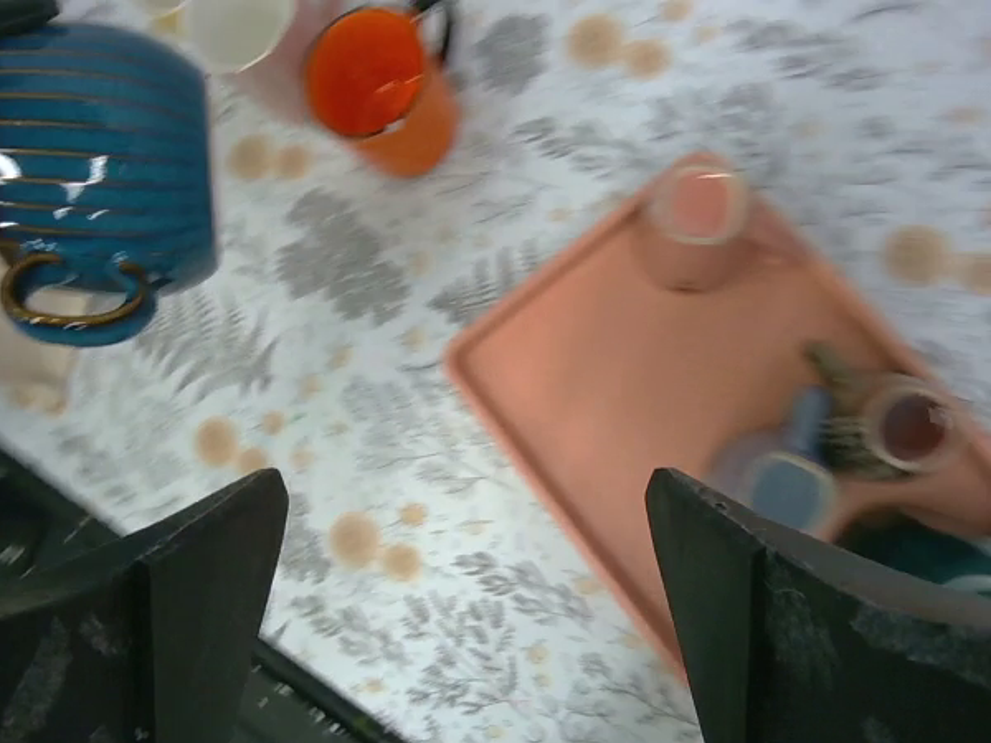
If you guide a person sharing the camera's view toward the pink mug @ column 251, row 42 by clock directions, with 12 straight ahead, is it closer to 3 o'clock or 9 o'clock?
[1] 3 o'clock
[2] 9 o'clock
[2]
If the pink mug switched sides relative to the gripper, would it end up on the camera's left?
[1] no
[2] yes
[1]
Would packing the orange cup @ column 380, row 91 away shrink the tally of items right of the gripper in the camera's view?
[1] yes
[2] no
[2]
